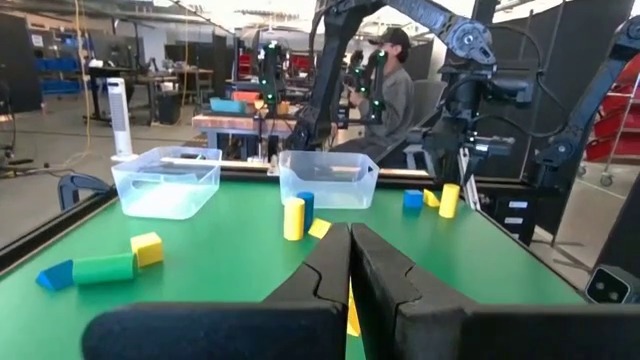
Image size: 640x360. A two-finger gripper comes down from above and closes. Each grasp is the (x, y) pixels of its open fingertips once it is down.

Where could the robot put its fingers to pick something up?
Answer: [[61, 284], [146, 274]]

